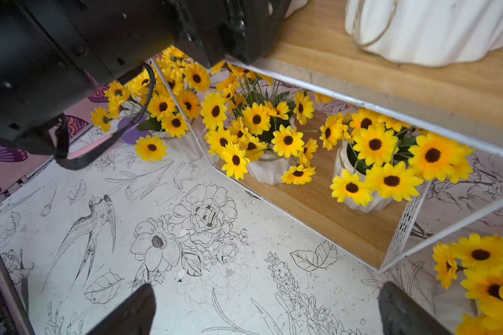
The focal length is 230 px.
1. sideways offset the sunflower @ x=347, y=186 vs gripper
(Unit: centimeters)
Right: 7.6cm
2. How far past the fingertips, in the pointing direction, is the sunflower @ x=347, y=186 in centimeters?
12.6cm
